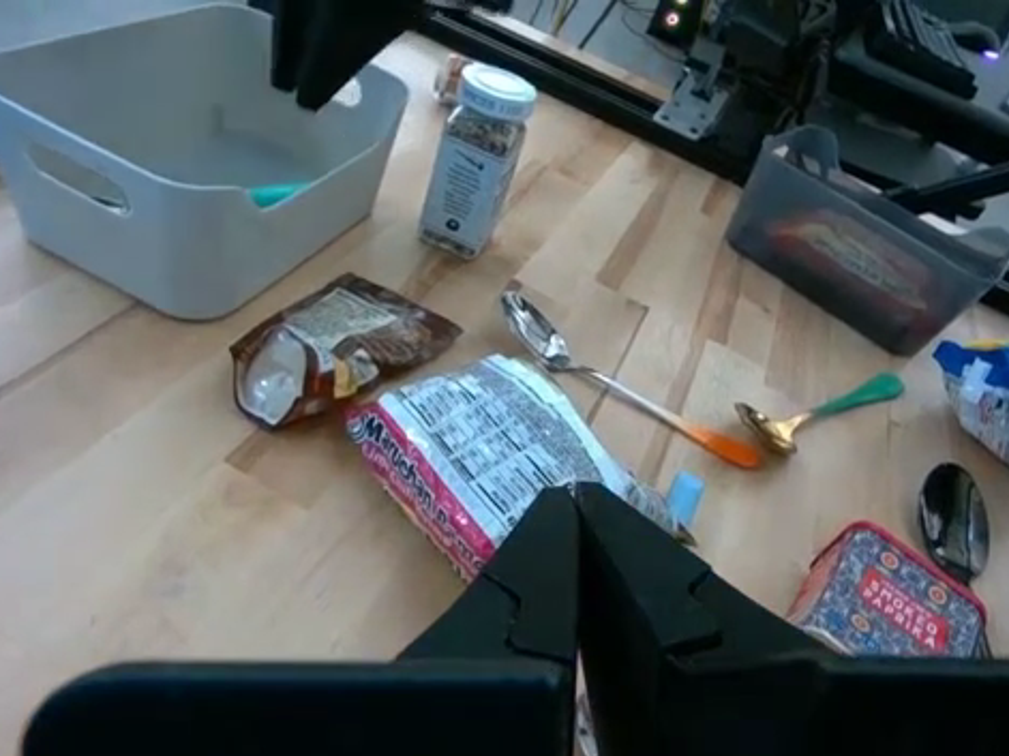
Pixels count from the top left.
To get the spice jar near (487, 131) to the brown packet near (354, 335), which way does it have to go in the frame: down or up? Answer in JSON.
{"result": "down"}
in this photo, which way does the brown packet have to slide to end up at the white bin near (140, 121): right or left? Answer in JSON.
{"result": "left"}
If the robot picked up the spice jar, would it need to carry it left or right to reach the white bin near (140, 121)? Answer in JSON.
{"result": "left"}
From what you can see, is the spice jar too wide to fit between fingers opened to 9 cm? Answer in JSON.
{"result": false}
